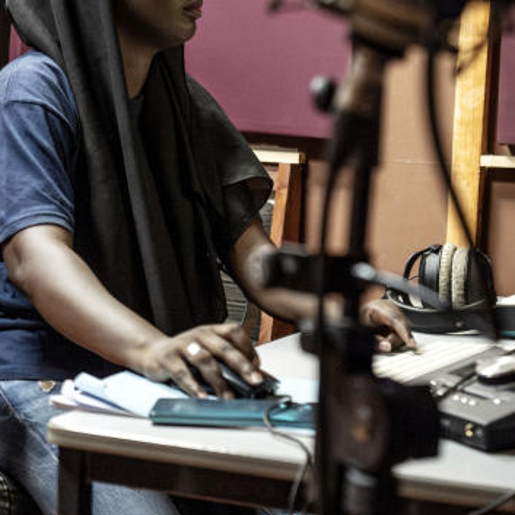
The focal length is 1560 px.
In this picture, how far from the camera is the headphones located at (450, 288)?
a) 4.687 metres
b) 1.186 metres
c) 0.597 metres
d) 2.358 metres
d

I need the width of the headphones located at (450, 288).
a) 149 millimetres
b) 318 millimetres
a

